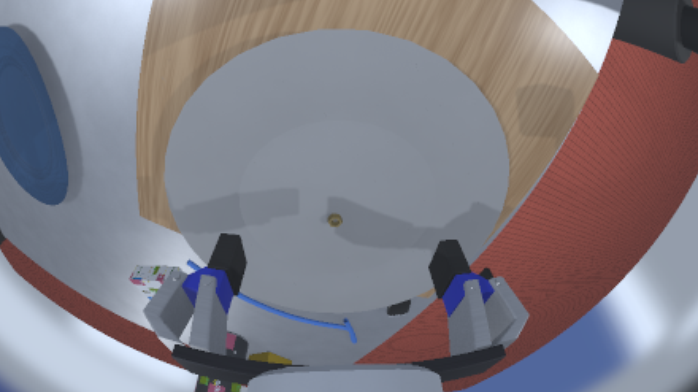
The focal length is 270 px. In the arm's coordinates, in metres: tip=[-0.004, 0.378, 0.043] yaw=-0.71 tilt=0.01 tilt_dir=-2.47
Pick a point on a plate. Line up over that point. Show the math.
Plate: pixel (341, 156)
Going straight down, the gripper lands at: (338, 179)
Error right in the picture ≈ 0.001 m
Error up in the picture ≈ 0.020 m
Picture right, in the arm's axes = (cos(yaw), sin(yaw)) = (cos(-0.71), sin(-0.71)) = (0.758, -0.652)
Picture up, in the arm's axes = (-sin(yaw), cos(yaw)) = (0.652, 0.758)
Move = error right × picture right + error up × picture up = 0.001 × (0.758, -0.652) + 0.020 × (0.652, 0.758) = (0.014, 0.015) m
New position = tip + move = (-0.004, 0.378) + (0.014, 0.015) = (0.010, 0.393) m
Length of the move = √(0.014² + 0.015²) = 0.021 m
Lined up before moving (within 0.02 m)? 0.021 ≥ 0.02, so no
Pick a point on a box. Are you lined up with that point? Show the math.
Box: pixel (151, 278)
Going straight down, the gripper lands at: (338, 179)
Error right in the picture ≈ -0.204 m
Error up in the picture ≈ -0.143 m
Picture right, in the arm's axes = (cos(yaw), sin(yaw)) = (cos(-0.71), sin(-0.71)) = (0.758, -0.652)
Picture up, in the arm's axes = (-sin(yaw), cos(yaw)) = (0.652, 0.758)
Move = error right × picture right + error up × picture up = -0.204 × (0.758, -0.652) + (-0.143) × (0.652, 0.758) = (-0.248, 0.025) m
New position = tip + move = (-0.004, 0.378) + (-0.248, 0.025) = (-0.252, 0.403) m
Length of the move = √((-0.248)² + 0.025²) = 0.249 m
Lined up (within 0.02 m)? 0.249 ≥ 0.02, so no
